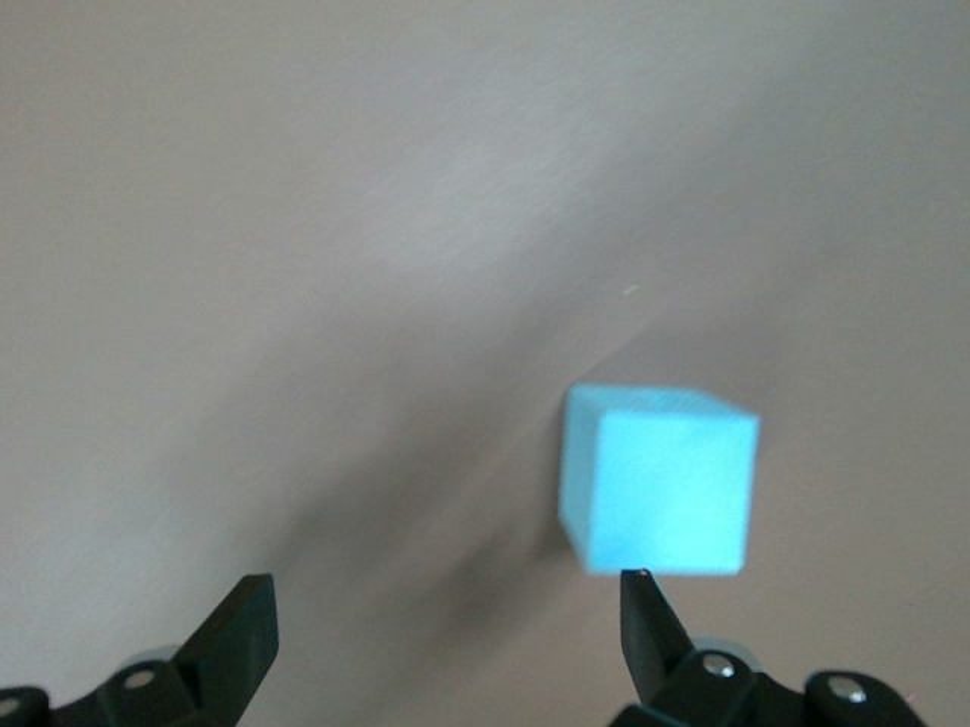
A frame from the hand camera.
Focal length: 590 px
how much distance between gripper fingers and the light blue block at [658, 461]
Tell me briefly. About 0.093 m from the light blue block at [658, 461].
